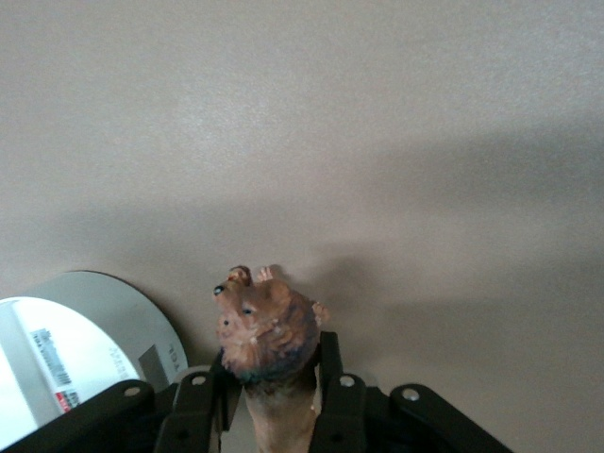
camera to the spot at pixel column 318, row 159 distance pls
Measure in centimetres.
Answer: 16.8 cm
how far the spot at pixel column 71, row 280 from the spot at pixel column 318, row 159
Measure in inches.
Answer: 5.8 in
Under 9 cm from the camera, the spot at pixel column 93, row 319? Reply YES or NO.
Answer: NO
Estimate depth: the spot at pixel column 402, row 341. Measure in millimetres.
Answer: 180 mm
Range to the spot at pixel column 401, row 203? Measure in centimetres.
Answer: 16.6 cm
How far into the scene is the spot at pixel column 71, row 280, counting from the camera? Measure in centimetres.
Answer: 19.4 cm
